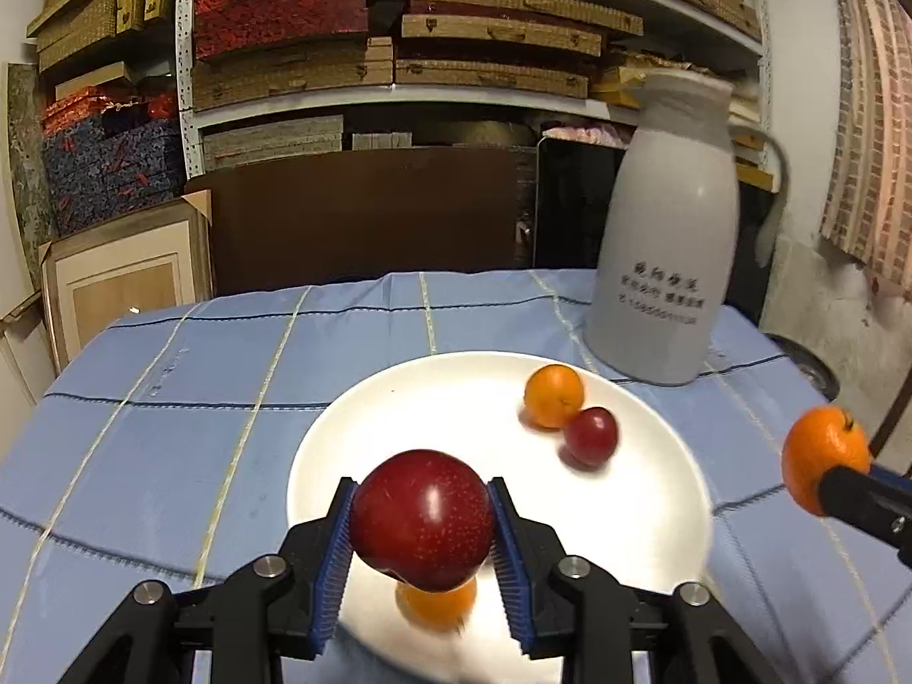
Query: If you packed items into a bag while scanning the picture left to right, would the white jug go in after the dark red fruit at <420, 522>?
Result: Yes
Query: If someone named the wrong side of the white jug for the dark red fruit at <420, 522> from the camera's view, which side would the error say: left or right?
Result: Right
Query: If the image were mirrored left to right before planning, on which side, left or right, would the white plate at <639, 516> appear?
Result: Left
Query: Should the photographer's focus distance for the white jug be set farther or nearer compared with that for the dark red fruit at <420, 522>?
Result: Farther
